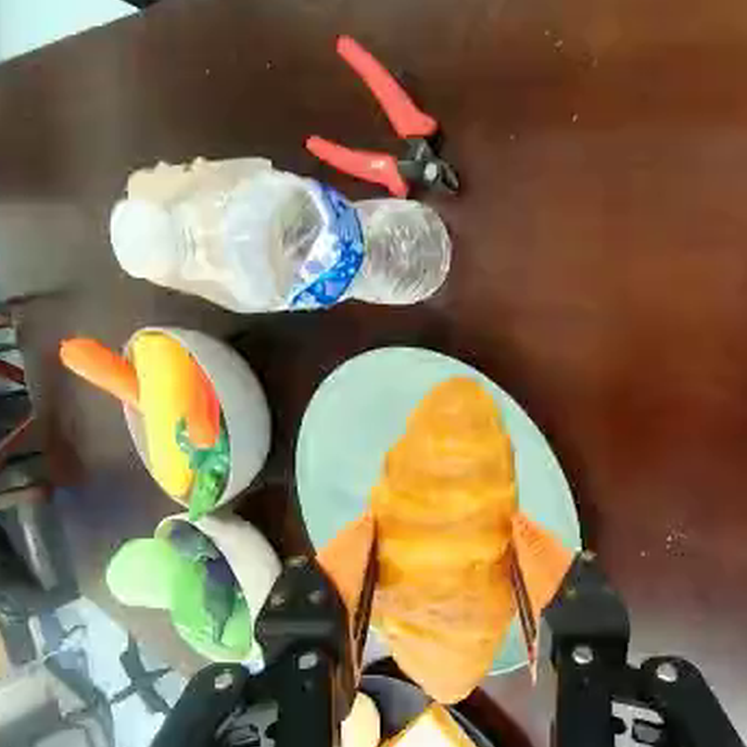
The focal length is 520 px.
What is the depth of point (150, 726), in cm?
294.3
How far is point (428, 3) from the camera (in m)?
0.293
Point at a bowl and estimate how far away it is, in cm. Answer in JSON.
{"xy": [237, 389], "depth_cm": 41.9}
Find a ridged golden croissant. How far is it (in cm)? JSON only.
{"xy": [446, 494], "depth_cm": 17.3}
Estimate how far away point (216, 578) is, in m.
0.457
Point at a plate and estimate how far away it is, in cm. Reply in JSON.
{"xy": [363, 402], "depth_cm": 38.6}
